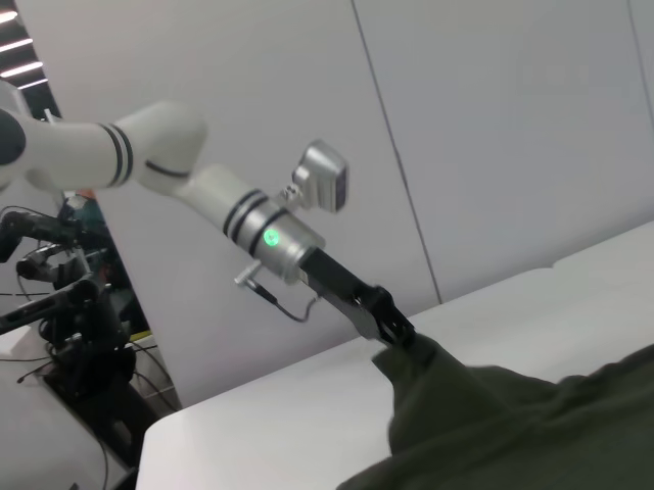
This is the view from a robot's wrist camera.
[INFO] depth at the spot at column 436, row 180: 87.4cm
[INFO] straight-line distance the spot at column 436, row 180 to the spot at column 622, row 441: 48.2cm
[INFO] range to the spot at column 622, row 441: 46.0cm
